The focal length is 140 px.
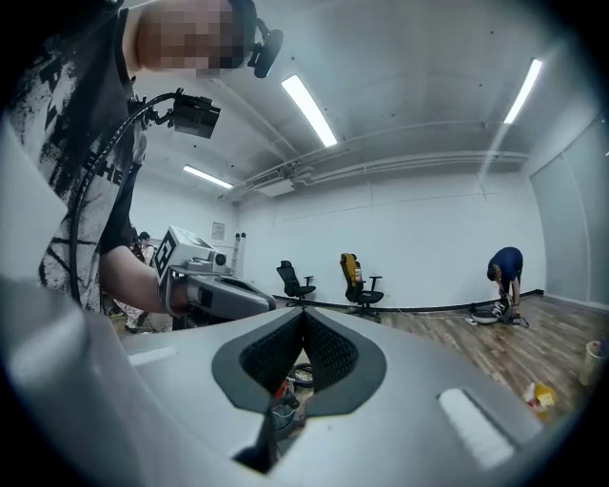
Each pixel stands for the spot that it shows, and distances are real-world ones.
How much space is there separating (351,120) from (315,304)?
4130mm

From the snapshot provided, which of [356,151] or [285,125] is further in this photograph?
[356,151]

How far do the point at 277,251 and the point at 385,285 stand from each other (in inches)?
112.81

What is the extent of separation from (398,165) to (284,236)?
3.173 meters

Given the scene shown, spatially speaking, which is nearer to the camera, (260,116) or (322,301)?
(260,116)

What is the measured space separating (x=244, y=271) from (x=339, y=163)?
4440 mm

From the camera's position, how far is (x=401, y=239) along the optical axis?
8.299 ft

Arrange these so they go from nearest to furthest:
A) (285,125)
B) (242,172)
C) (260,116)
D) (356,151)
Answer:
(260,116) → (285,125) → (356,151) → (242,172)

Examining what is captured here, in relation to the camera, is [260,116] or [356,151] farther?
[356,151]

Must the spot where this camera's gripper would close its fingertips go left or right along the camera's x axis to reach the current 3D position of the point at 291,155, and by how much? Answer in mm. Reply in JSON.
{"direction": "left", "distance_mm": 310}

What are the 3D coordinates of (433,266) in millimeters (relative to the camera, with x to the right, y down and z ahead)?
(2428, 564, 2149)

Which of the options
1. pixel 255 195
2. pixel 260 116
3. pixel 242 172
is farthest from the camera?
pixel 255 195

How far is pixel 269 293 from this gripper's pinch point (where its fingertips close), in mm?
4348

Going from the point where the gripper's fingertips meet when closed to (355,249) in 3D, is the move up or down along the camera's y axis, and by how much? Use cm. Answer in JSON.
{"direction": "down", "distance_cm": 21.9}

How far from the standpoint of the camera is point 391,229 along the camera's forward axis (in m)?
2.647

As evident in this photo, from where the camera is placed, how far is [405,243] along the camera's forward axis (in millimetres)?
2475

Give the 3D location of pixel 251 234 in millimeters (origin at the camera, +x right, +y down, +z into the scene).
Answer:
(-1792, -85, 4699)

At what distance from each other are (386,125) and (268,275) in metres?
4.847

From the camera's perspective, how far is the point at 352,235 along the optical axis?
3.039 metres

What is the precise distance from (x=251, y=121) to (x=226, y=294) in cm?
313.5

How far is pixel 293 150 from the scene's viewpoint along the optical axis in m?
2.972

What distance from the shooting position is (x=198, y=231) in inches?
152.47

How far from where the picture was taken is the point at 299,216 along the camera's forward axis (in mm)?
3806

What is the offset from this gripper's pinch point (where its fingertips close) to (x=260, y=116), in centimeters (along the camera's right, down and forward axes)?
(-76.6, -215.4, 190.8)

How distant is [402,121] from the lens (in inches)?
85.93

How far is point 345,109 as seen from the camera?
214.2 cm

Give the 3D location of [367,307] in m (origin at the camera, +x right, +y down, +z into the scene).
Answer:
(1.142, 1.282, 2.325)
